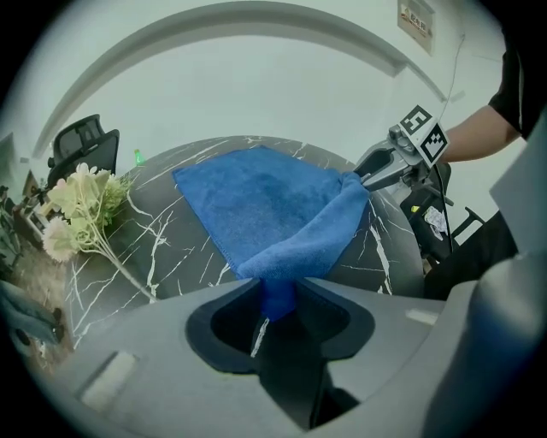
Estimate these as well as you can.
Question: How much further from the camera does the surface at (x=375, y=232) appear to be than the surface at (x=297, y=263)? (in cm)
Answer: It's 5.6 centimeters deeper.

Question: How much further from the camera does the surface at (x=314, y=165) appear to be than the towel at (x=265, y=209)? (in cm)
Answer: It's 13.9 centimeters deeper.

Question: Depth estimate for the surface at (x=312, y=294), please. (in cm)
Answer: The surface at (x=312, y=294) sits about 7.2 centimeters away.

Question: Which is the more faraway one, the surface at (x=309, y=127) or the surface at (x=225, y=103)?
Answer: That would be the surface at (x=309, y=127).

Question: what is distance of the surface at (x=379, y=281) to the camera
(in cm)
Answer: Looks like 11.8 centimeters.

